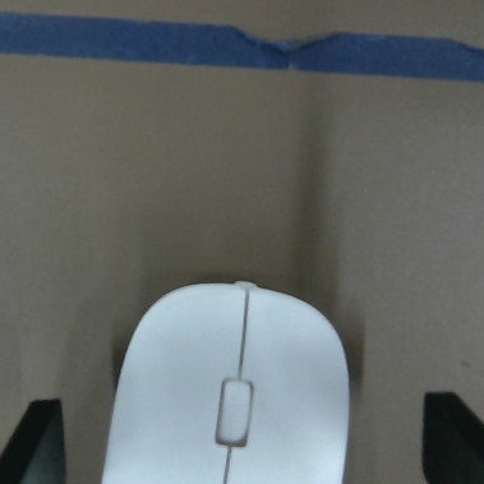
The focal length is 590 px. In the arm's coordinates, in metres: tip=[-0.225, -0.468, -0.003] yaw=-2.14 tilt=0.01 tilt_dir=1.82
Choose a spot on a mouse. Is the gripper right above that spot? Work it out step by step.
Mouse: pixel (231, 402)
Where the gripper would land: (240, 413)
Error right in the picture: about -0.003 m
Error up in the picture: about 0.012 m
Picture right, in the arm's axes = (cos(yaw), sin(yaw)) = (cos(-2.14), sin(-2.14)) = (-0.539, -0.842)
Picture up, in the arm's axes = (-sin(yaw), cos(yaw)) = (0.842, -0.539)
Move = error right * picture right + error up * picture up = -0.003 * (-0.539, -0.842) + 0.012 * (0.842, -0.539) = (0.012, -0.004) m
New position = tip + move = (-0.225, -0.468) + (0.012, -0.004) = (-0.213, -0.472) m
Length of the move = sqrt(0.012^2 + (-0.004)^2) = 0.013 m
Lined up (within 0.02 m)? 0.013 < 0.02, so yes
